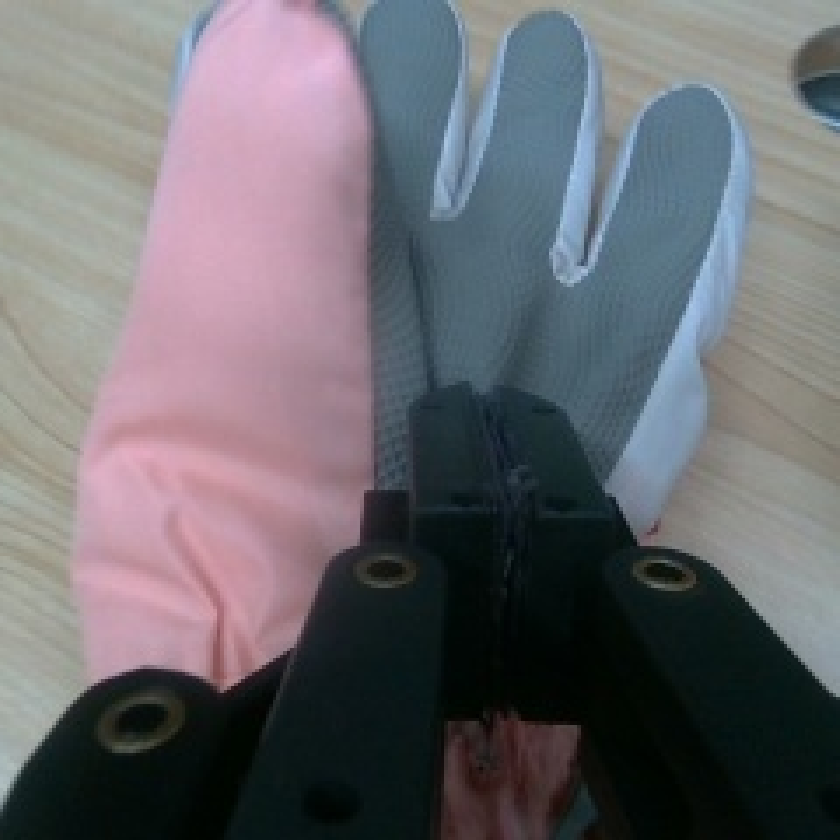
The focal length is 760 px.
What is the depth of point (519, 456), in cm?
8.7
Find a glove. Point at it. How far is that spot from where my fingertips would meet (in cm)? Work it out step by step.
Where the fingertips would meet: pixel (464, 463), depth: about 11.2 cm
Glove: pixel (547, 306), depth: about 13.1 cm
Forward = object depth - fingertip depth = 13.1 - 11.2 = 1.9 cm
Right of the fingertips: about 1.6 cm
Down from the fingertips: about -2.6 cm
Distance = sqrt(forward^2 + right^2 + down^2) = sqrt(1.9^2 + 1.6^2 + (-2.6)^2) = 3.6 cm
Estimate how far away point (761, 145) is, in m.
0.182
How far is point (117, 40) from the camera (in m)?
0.215
